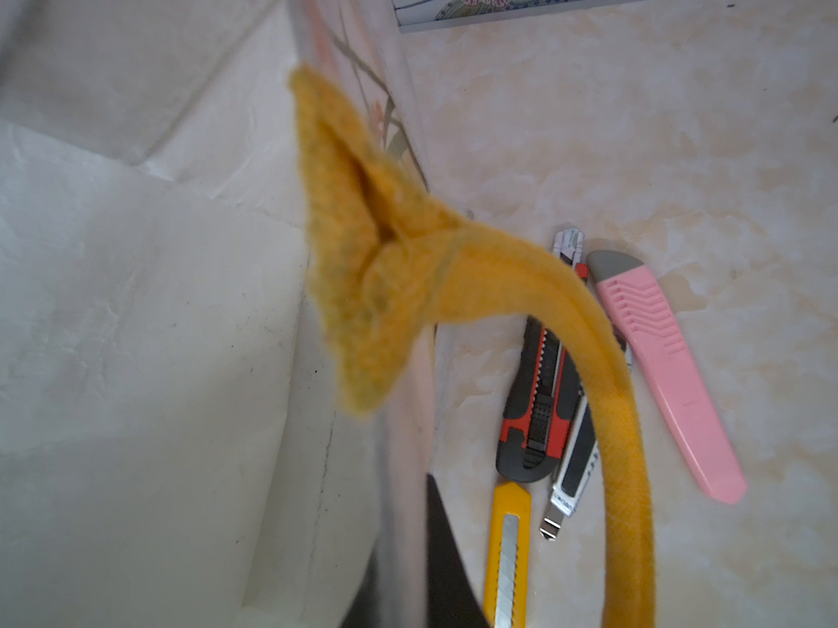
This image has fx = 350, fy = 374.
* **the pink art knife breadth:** 31 mm
